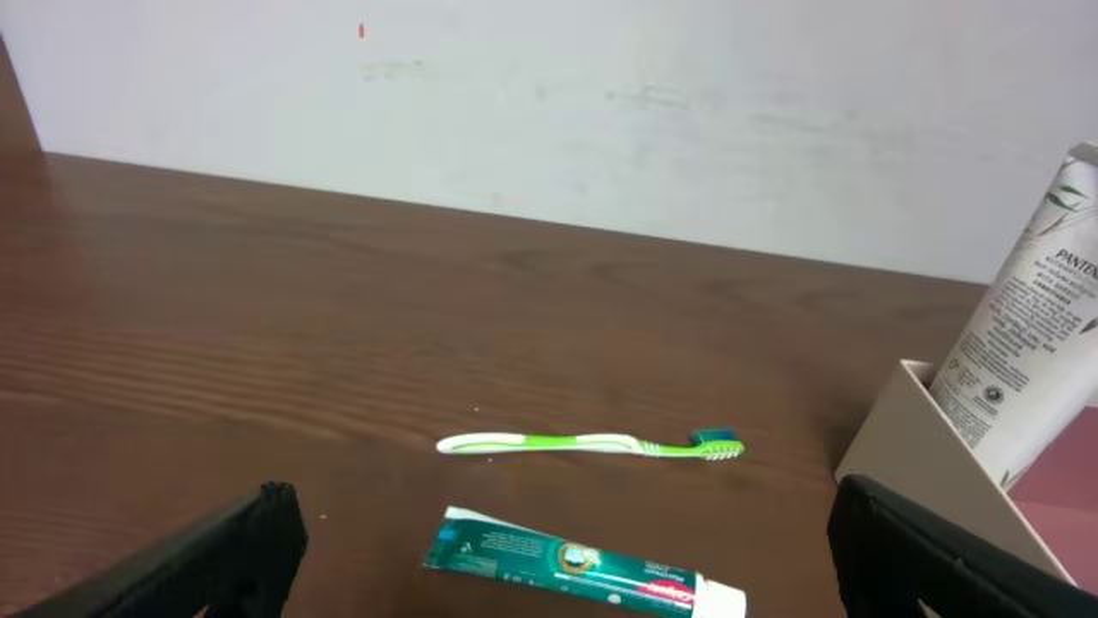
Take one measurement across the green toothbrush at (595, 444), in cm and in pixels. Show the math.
Real size ≈ 18.8 cm
Edges: (438, 444), (742, 444)
Size in pixels = 742 − 438 = 304 px
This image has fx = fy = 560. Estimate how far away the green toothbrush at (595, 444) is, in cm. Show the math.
Distance = focal length × real size ÷ size in pixels = 560 × 18.8 ÷ 304 = 34.6 cm
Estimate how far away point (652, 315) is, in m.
0.48
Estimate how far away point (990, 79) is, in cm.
51.7
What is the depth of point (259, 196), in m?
0.57
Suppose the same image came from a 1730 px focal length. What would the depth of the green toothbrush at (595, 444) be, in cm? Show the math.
Distance = focal length × real size ÷ size in pixels = 1730 × 18.8 ÷ 304 = 107.0 cm
